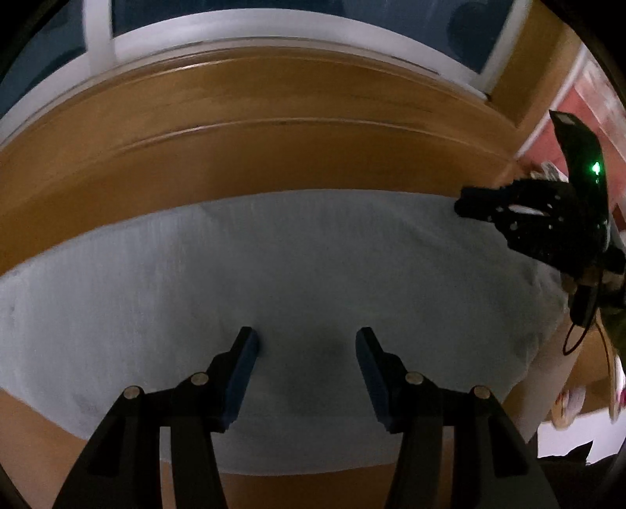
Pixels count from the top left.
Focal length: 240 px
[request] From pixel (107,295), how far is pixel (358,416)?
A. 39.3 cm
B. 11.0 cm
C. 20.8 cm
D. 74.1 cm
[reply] C
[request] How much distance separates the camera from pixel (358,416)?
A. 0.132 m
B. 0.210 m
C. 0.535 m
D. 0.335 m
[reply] A
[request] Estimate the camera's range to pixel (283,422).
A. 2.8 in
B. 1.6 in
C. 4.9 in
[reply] C
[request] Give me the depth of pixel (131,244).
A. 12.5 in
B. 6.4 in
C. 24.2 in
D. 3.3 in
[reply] B
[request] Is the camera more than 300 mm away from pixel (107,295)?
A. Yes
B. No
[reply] B
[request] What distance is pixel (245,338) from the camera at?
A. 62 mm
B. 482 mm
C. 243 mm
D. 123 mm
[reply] D
